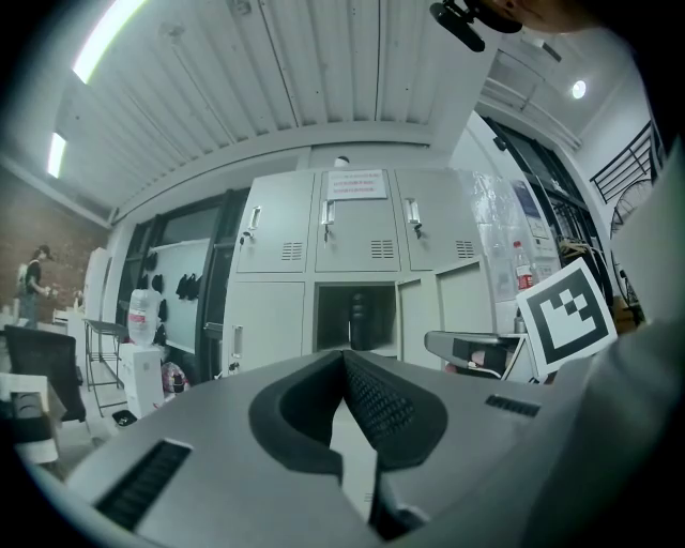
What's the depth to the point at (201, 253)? About 154.3 cm.
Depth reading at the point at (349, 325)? About 53.8 cm.
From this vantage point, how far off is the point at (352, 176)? About 59.9 cm.
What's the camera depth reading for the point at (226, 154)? About 135.4 cm.
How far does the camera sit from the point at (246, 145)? About 133.1 cm.
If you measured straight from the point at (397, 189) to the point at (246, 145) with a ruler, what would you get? About 180.4 cm.
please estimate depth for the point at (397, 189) About 56.7 cm.
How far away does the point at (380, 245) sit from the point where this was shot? About 51.3 cm.
